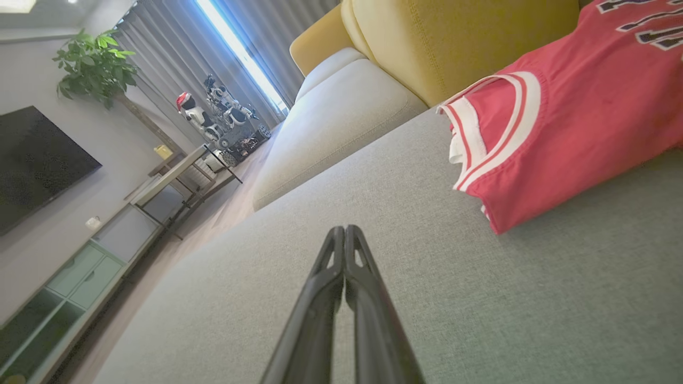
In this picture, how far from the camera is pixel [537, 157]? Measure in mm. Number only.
178

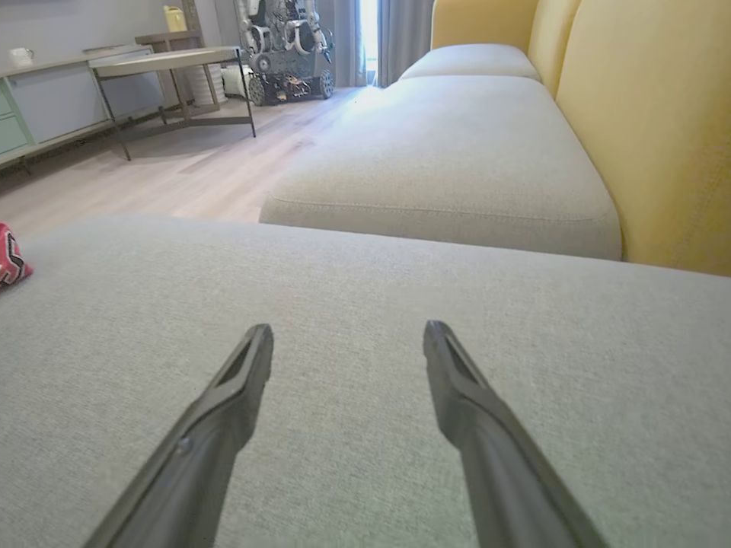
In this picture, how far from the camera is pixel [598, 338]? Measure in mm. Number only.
258

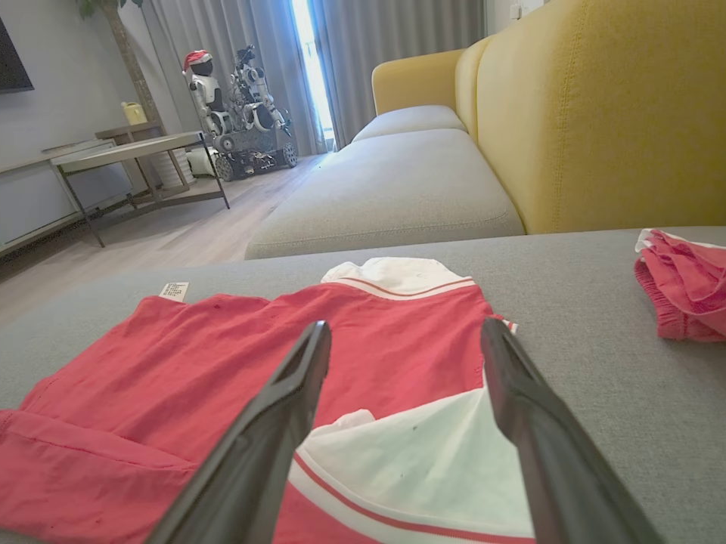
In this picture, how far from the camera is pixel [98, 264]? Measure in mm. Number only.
1977

